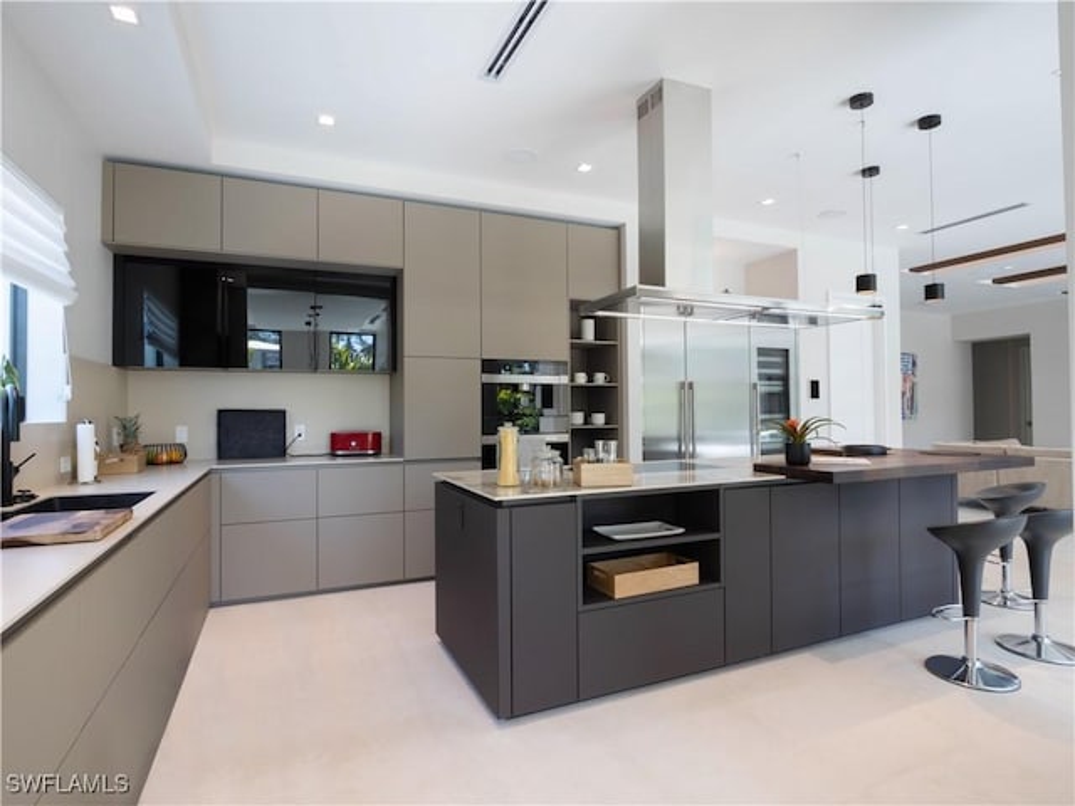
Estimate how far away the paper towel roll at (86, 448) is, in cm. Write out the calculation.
Edge pixels: (86, 419), (86, 483)
True size: about 32.0 cm
Apparent size = 483 - 419 = 64 px
Focal length: about 550 px
Distance = focal length * true size / apparent size = 550 * 32.0 / 64 = 275.0 cm
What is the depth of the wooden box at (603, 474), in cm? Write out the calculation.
Edge pixels: (572, 474), (634, 476)
True size: about 27.2 cm
Apparent size = sqrt((634 - 572)^2 + (476 - 474)^2) = 62 px
Distance = focal length * true size / apparent size = 550 * 27.2 / 62 = 241.3 cm
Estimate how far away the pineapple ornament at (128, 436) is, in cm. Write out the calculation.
Edge pixels: (128, 415), (128, 452)
True size: about 23.3 cm
Apparent size = 452 - 415 = 37 px
Distance = focal length * true size / apparent size = 550 * 23.3 / 37 = 346.4 cm
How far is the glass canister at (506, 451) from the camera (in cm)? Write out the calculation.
Edge pixels: (508, 423), (508, 487)
True size: about 29.0 cm
Apparent size = 487 - 423 = 64 px
Distance = focal length * true size / apparent size = 550 * 29.0 / 64 = 249.2 cm
